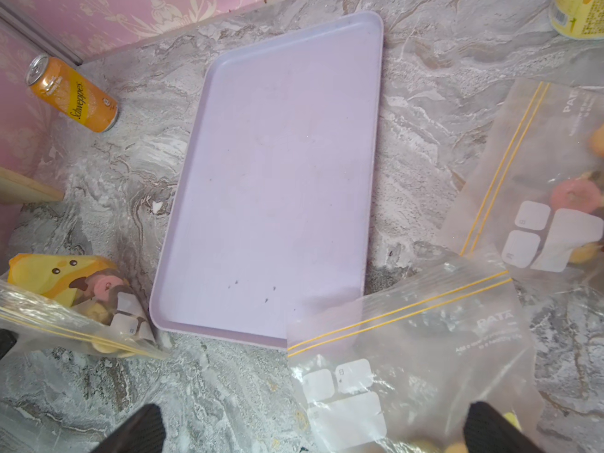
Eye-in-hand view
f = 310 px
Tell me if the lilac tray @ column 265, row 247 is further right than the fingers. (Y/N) N
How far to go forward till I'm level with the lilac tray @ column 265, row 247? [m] 0.254 metres
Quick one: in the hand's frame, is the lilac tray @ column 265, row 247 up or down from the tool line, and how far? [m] down: 0.075 metres
